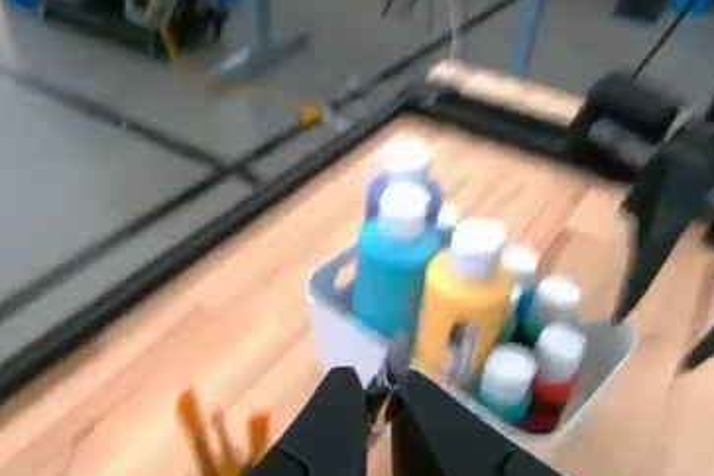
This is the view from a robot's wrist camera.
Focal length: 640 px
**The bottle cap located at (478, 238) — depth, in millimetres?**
It's roughly 341 mm from the lens.

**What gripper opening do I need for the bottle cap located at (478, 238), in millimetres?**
Approximately 26 mm.

